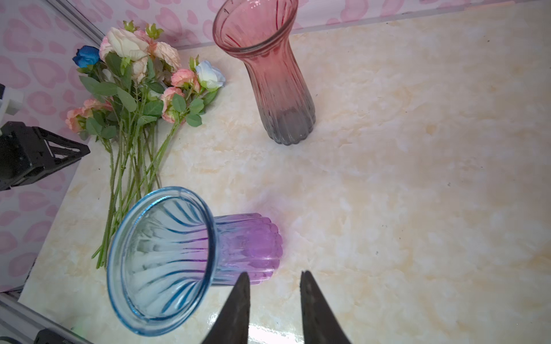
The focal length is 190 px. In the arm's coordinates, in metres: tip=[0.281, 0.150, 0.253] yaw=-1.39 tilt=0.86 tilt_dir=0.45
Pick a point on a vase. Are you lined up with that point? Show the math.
Vase: at (178, 250)
Going straight down, the gripper lands at: (315, 257)
Error right in the picture ≈ -0.120 m
Error up in the picture ≈ 0.013 m
Picture right, in the arm's axes = (cos(yaw), sin(yaw)) = (cos(-1.39), sin(-1.39)) = (0.180, -0.984)
Picture up, in the arm's axes = (-sin(yaw), cos(yaw)) = (0.984, 0.180)
Move = error right * picture right + error up * picture up = -0.120 * (0.180, -0.984) + 0.013 * (0.984, 0.180) = (-0.009, 0.120) m
Target = tip + move = (0.281, 0.150) + (-0.009, 0.120) = (0.272, 0.270) m
Length of the move = sqrt((-0.009)^2 + 0.120^2) = 0.120 m
Lined up (within 0.02 m)? 0.120 >= 0.02, so no
